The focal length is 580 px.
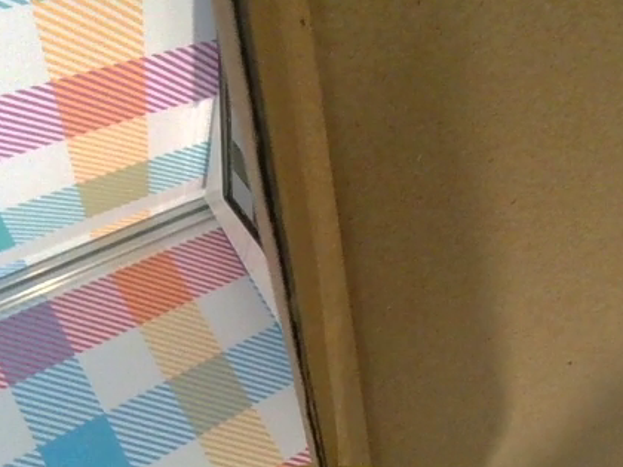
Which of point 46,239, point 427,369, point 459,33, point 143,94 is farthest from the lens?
point 46,239

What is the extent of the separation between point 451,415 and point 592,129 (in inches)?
2.71

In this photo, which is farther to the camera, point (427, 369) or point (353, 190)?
point (427, 369)

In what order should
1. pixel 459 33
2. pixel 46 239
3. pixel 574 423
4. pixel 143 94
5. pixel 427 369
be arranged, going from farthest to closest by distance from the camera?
pixel 46 239 > pixel 143 94 > pixel 574 423 > pixel 427 369 > pixel 459 33

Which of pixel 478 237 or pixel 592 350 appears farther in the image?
pixel 592 350

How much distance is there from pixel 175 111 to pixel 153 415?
392 mm

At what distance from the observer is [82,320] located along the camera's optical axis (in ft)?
2.600

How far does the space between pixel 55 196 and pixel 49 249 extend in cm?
12.6

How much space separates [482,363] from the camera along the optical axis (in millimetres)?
129

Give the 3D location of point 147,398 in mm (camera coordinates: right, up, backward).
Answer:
(-219, -221, -767)

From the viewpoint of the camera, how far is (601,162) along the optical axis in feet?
0.379

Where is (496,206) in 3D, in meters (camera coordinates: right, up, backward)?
(0.035, 0.005, -0.111)

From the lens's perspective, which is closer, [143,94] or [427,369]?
[427,369]

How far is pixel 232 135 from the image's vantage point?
1.815ft

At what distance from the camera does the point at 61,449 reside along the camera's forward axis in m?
0.716

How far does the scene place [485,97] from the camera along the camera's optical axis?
10.0 centimetres

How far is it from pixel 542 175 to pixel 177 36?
20.11 inches

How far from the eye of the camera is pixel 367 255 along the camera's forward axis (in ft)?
0.345

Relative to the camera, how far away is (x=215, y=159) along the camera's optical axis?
0.753 m

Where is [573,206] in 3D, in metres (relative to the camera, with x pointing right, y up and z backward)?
(0.053, 0.005, -0.118)

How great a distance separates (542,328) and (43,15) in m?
0.463

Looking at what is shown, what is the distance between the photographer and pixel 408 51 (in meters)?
0.092

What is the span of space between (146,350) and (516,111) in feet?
2.497
